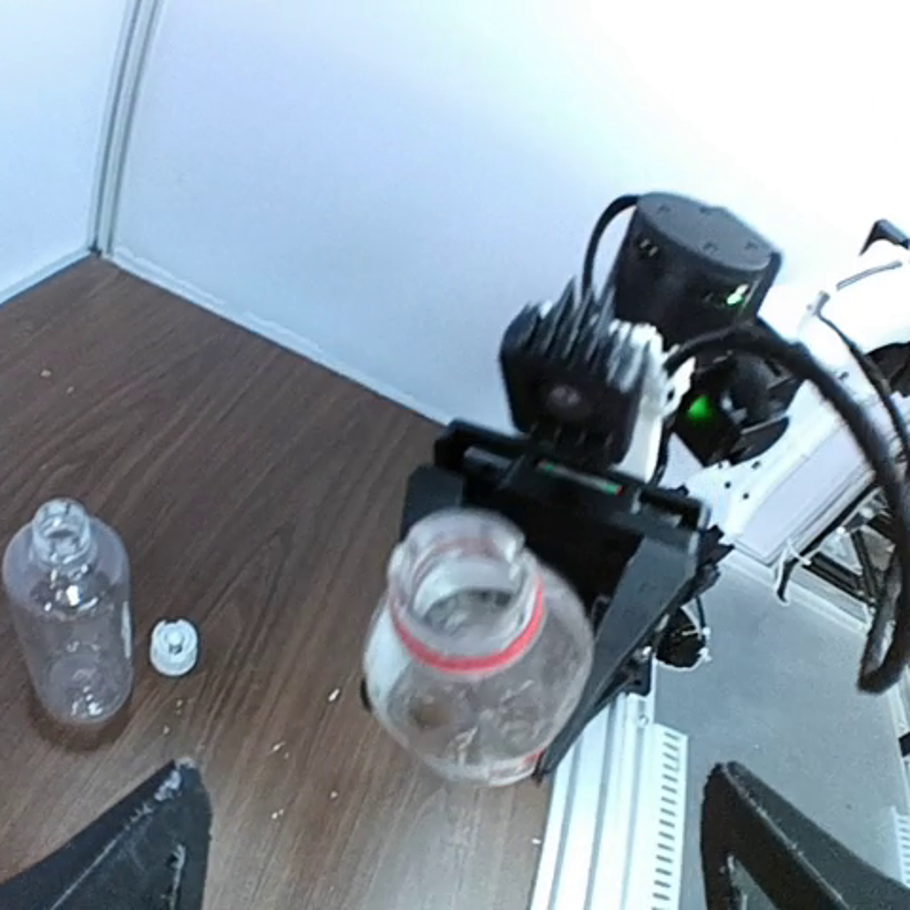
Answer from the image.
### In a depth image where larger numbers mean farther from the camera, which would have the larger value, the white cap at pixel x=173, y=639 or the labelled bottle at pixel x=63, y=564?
the white cap

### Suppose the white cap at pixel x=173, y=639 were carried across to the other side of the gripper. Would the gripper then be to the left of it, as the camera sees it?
yes

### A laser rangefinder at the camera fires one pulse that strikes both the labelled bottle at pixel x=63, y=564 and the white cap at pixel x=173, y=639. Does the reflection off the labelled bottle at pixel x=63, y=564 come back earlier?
yes

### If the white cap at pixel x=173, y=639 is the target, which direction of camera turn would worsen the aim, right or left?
right

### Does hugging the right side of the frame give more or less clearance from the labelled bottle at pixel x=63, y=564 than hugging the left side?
more

